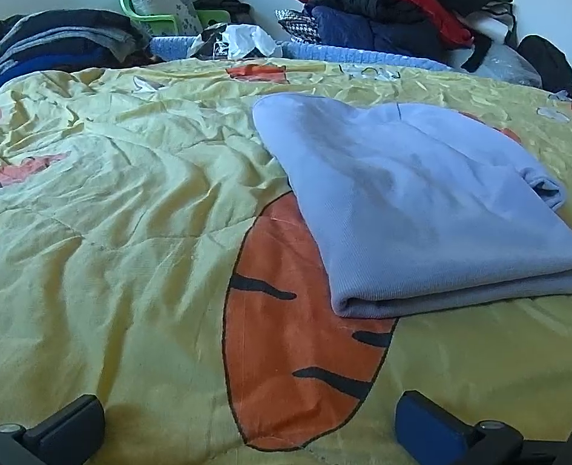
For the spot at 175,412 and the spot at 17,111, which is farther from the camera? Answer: The spot at 17,111
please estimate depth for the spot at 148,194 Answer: ~0.280 m
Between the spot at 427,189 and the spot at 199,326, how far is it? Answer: ~0.150 m
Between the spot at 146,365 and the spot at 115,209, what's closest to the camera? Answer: The spot at 146,365
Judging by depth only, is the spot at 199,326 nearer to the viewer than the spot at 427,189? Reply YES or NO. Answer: YES
